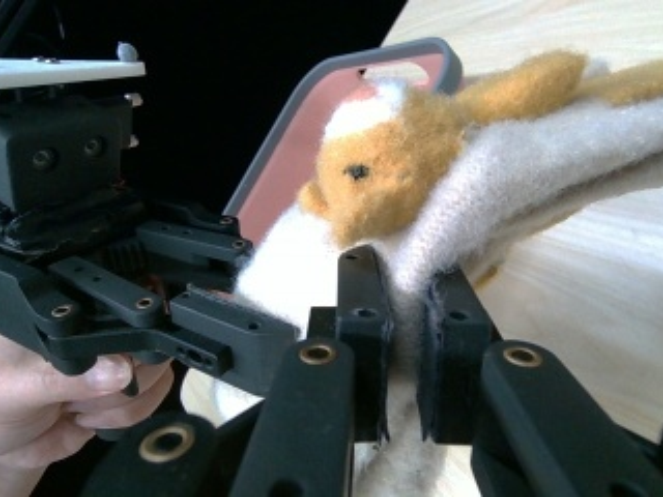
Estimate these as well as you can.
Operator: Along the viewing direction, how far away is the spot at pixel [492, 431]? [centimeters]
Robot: 6.8cm.
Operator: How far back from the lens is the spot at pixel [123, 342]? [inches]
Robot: 5.2in.
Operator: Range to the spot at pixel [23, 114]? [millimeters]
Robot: 157mm.
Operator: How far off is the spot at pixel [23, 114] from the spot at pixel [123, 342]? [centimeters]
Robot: 8.9cm.
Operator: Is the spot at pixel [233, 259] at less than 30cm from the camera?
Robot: Yes.
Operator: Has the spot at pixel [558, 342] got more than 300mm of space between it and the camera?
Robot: No.
